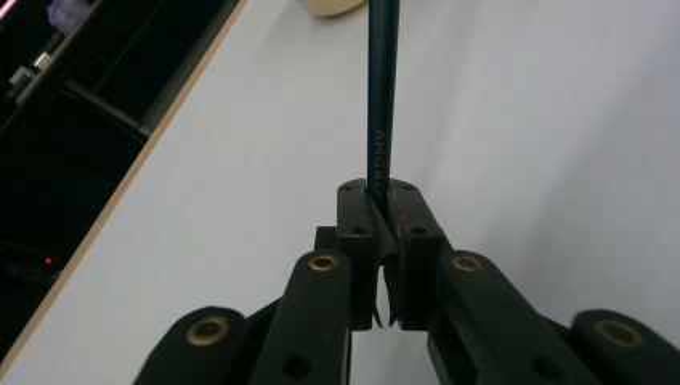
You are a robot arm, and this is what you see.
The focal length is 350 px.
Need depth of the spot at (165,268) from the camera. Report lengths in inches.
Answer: 9.3 inches
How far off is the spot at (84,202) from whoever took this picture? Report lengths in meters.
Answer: 1.400 meters
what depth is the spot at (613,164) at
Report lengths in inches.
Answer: 4.3 inches
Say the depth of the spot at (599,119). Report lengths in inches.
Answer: 4.7 inches
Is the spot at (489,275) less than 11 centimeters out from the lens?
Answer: Yes
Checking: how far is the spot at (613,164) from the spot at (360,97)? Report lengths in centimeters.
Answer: 12.6 centimeters
